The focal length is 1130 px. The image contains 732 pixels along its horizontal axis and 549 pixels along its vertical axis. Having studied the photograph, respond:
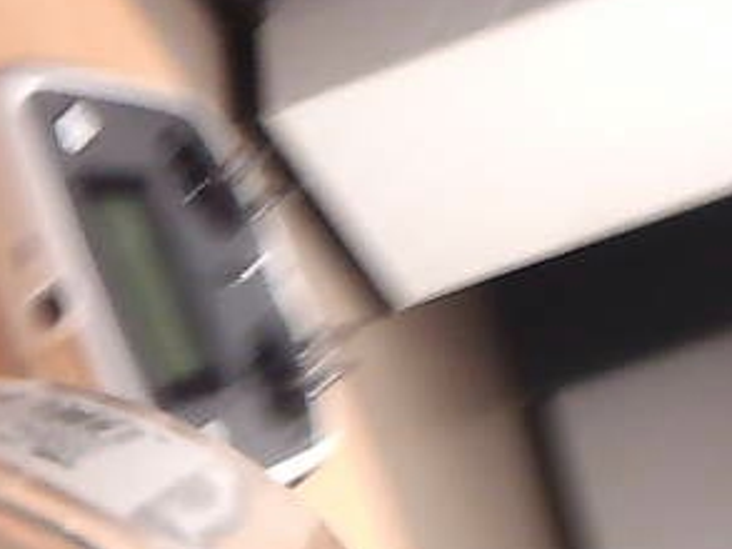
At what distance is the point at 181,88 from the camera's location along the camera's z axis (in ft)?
2.132

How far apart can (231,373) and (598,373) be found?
176.43 inches

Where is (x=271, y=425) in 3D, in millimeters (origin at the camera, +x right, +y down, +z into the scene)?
(-36, 59, 447)

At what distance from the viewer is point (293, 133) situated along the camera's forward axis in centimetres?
321.3

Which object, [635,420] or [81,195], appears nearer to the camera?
[81,195]

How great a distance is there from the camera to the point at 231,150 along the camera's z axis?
48.8 centimetres

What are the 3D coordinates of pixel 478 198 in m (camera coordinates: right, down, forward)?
(0.334, -0.228, 3.383)

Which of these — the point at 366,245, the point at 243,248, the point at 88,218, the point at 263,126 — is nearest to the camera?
the point at 88,218

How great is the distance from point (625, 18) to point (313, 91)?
2.796 ft

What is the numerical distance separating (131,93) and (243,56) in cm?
302.1

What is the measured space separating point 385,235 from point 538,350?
1781 mm

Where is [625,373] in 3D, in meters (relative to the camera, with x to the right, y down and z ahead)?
(1.101, 0.419, 4.728)

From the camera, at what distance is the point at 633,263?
5.082 meters

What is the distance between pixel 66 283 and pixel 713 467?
4.309 meters

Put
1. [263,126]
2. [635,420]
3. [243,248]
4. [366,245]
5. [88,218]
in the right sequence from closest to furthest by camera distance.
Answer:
[88,218] → [243,248] → [263,126] → [366,245] → [635,420]

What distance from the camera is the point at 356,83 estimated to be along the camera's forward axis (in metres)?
3.053

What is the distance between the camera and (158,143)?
0.438 metres

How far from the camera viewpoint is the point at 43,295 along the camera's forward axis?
1.238 feet

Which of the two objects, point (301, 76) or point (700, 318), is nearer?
point (301, 76)

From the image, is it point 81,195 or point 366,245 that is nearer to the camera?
point 81,195

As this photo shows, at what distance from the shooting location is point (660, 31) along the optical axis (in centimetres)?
295.8

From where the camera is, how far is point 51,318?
1.236 feet

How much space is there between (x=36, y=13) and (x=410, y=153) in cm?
279.4
